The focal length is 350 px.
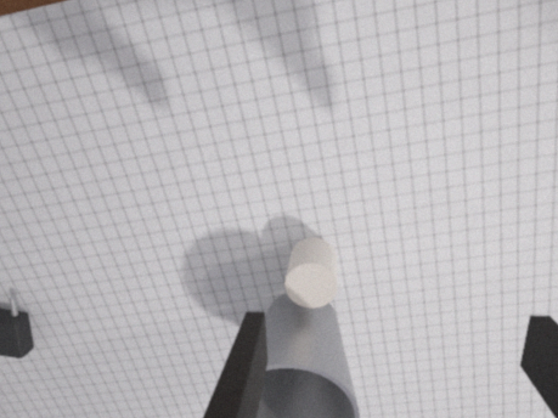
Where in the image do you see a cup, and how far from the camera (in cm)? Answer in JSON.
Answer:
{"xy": [302, 397], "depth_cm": 27.6}

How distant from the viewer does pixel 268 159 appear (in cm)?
25.2

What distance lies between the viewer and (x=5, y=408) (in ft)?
1.31

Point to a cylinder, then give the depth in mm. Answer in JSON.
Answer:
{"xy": [311, 274], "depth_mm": 242}

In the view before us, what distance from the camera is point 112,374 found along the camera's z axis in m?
0.36

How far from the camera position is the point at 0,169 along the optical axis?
0.939 feet

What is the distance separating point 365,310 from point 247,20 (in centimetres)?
23.9

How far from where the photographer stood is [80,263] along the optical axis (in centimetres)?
31.2

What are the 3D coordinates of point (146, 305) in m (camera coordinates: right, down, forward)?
(-0.113, 0.083, 0.321)

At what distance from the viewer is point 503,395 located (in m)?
0.31

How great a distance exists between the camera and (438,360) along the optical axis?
0.996 feet

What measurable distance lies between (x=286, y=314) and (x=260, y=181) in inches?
3.93

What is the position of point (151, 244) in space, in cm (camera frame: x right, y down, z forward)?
(-10.2, 2.8, 29.5)

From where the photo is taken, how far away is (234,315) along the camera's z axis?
313mm

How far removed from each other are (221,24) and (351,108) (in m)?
0.10

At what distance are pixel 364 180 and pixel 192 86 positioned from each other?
5.39 inches

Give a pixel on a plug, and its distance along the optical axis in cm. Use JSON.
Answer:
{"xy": [7, 329], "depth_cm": 33.1}
